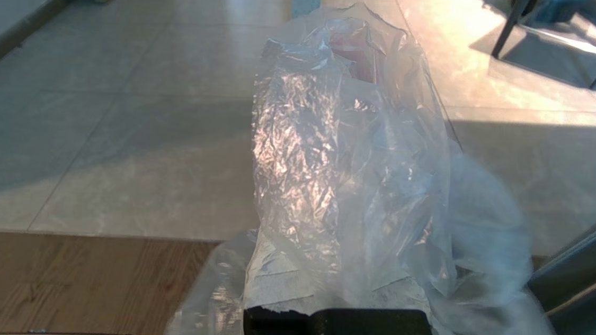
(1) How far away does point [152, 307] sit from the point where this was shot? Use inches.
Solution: 28.7 inches.
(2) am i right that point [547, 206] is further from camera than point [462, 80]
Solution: No.
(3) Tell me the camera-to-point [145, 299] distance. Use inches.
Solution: 29.2 inches.
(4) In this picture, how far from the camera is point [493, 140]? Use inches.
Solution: 45.7 inches.
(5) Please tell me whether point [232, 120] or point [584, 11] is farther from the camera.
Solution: Point [584, 11].
